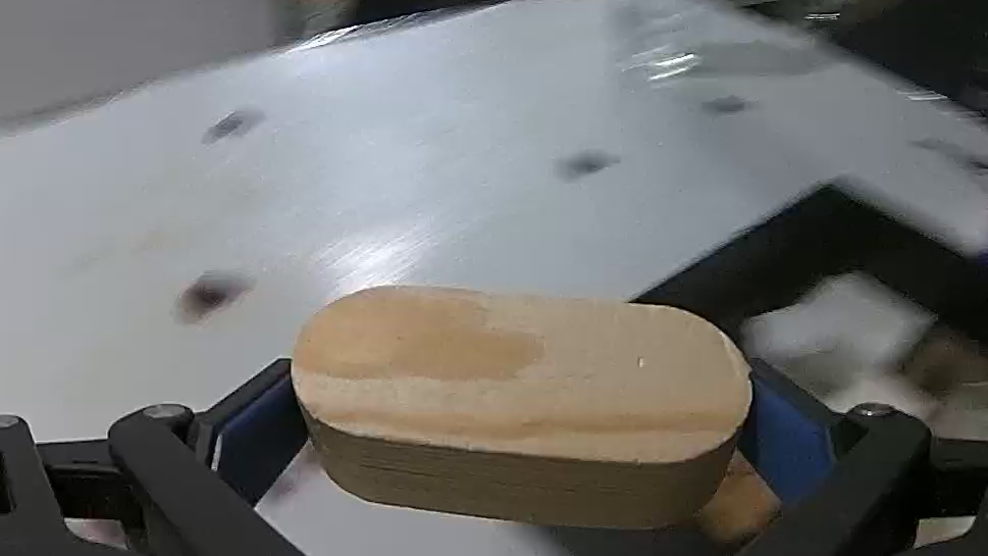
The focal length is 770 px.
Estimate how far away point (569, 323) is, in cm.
12.2
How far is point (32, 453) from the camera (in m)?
0.078
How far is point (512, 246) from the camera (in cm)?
37.1
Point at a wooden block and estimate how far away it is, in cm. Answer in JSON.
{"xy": [524, 409], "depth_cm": 10.8}
